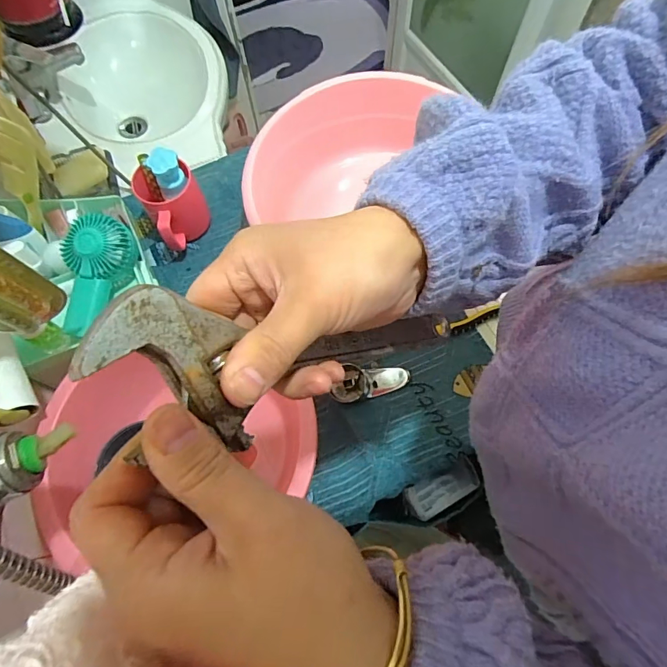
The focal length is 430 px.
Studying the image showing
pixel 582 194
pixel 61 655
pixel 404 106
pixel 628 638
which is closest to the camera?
pixel 61 655

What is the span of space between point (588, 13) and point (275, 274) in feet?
4.228

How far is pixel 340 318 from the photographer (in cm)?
18.1

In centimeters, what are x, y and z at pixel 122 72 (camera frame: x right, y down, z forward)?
(-44.1, -54.5, 89.7)

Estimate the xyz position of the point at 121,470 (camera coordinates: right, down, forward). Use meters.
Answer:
(-0.074, 0.048, 0.150)

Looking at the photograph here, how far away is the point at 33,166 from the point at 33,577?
493mm

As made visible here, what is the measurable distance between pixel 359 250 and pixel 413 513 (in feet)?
1.769

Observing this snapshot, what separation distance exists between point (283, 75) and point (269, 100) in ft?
0.405

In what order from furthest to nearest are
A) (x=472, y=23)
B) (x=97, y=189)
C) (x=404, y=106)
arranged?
(x=472, y=23) → (x=97, y=189) → (x=404, y=106)

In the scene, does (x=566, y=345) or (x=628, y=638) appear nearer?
(x=628, y=638)

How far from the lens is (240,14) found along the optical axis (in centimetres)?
191.5

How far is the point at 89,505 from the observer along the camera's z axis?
0.143 meters

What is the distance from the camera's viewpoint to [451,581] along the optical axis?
173 mm

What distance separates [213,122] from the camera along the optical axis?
2.662ft

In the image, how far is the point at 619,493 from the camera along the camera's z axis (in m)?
0.175

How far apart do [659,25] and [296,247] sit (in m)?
0.223

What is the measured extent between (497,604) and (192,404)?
13.9 cm

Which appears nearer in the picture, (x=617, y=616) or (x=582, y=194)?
(x=617, y=616)

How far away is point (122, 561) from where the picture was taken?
13.1 centimetres

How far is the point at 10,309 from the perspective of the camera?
0.365m

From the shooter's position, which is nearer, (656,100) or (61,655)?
(61,655)

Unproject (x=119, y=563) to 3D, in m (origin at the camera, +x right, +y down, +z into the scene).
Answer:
(-0.065, 0.070, 0.130)

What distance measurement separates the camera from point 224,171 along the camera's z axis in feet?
2.282
